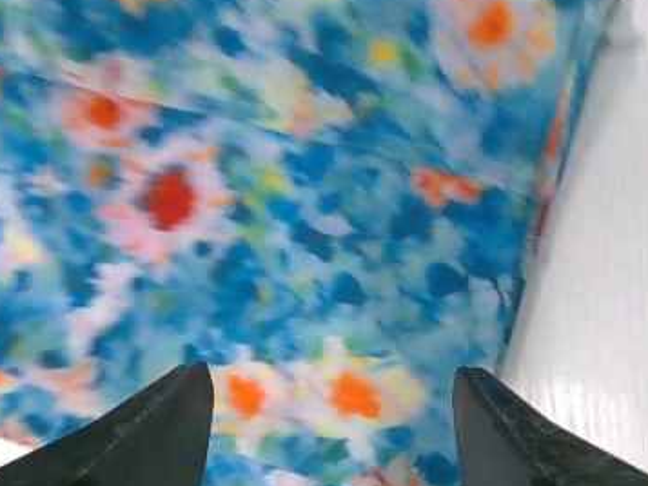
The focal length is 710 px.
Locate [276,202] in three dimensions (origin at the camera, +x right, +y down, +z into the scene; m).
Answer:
(-0.015, -0.013, 0.234)

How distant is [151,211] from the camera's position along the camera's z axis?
253mm

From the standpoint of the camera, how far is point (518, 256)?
0.205 m

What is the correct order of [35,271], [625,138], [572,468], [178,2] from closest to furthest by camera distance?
[572,468] < [625,138] < [178,2] < [35,271]

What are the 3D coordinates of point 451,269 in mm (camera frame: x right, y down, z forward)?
(38, 8, 213)

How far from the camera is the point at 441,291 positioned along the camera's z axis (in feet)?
0.703

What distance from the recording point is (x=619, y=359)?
202mm

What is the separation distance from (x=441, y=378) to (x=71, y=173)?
153 millimetres

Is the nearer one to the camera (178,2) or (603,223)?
(603,223)

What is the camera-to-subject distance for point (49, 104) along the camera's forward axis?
0.267 m

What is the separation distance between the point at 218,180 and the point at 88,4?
0.250 ft

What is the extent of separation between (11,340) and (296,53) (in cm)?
16.4

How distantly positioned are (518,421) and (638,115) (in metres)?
0.124

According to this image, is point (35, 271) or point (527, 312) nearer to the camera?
point (527, 312)

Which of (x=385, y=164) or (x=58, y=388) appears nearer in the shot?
(x=385, y=164)

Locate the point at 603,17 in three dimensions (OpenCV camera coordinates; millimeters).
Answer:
(76, -61, 194)

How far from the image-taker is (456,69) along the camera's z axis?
205 millimetres

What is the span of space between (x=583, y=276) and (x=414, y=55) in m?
0.081

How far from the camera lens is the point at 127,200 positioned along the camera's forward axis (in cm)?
25.6

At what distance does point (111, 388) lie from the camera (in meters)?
0.265

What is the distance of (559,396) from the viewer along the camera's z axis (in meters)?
0.209

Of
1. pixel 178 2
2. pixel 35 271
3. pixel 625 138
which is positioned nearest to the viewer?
pixel 625 138

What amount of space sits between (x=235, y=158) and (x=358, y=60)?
5.2 cm
